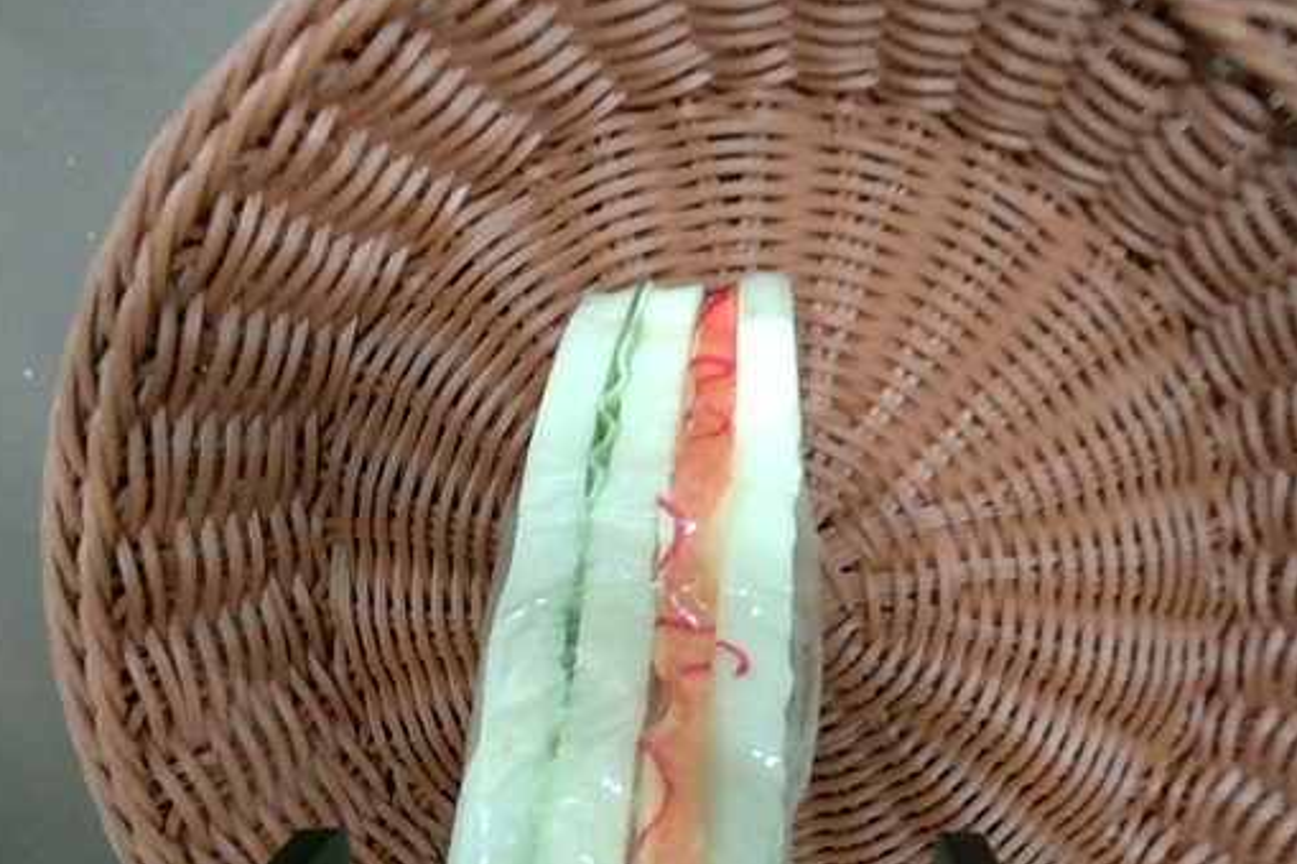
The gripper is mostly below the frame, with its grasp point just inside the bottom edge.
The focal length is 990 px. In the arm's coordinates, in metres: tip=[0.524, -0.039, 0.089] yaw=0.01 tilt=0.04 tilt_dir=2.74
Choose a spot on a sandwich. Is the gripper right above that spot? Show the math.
Sandwich: pixel (640, 748)
Spot straight below the gripper: (649, 847)
Gap right in the picture: about 0.001 m
Gap up in the picture: about 0.022 m
Picture right, in the arm's axes = (cos(yaw), sin(yaw)) = (cos(0.01), sin(0.01)) = (1.000, 0.010)
Picture up, in the arm's axes = (-sin(yaw), cos(yaw)) = (-0.010, 1.000)
Move = gap right * picture right + gap up * picture up = 0.001 * (1.000, 0.010) + 0.022 * (-0.010, 1.000) = (0.001, 0.022) m
Goal = tip + move = (0.524, -0.039) + (0.001, 0.022) = (0.525, -0.017) m
Distance to move = sqrt(0.001^2 + 0.022^2) = 0.022 m
Lined up (within 0.02 m)? 0.022 >= 0.02, so no
